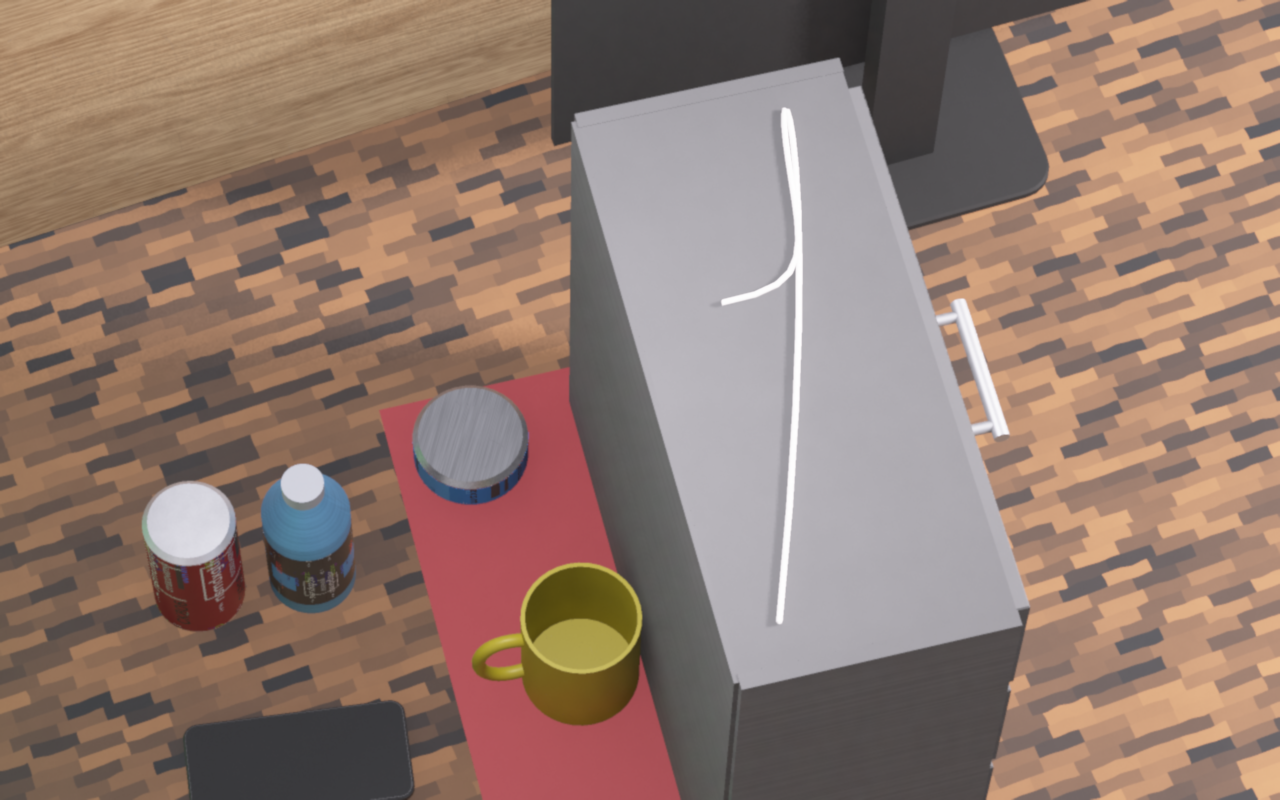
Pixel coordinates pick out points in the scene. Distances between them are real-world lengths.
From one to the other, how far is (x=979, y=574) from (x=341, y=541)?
1.806 ft

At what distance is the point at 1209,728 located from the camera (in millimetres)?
3250

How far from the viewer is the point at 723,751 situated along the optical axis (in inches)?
115.47

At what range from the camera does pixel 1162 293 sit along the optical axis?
11.193 feet

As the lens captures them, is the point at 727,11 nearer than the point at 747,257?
No

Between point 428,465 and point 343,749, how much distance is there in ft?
0.73

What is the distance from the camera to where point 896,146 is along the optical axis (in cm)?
342.5

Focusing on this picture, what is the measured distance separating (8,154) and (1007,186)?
1.36 meters

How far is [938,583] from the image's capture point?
9.346ft

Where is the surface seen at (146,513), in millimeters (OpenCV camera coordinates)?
(-348, 80, 3179)

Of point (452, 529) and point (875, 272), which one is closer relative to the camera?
point (875, 272)

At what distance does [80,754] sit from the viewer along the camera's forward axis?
3.23 m

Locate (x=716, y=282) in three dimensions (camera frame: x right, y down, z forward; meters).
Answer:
(0.050, -0.077, 2.944)

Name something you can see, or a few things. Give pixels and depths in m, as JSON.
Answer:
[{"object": "phone", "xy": [303, 755], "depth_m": 3.219}]

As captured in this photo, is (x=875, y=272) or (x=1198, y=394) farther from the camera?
(x=1198, y=394)

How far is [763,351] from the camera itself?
2922 mm

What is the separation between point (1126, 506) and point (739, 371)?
518mm

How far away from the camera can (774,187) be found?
2977 millimetres
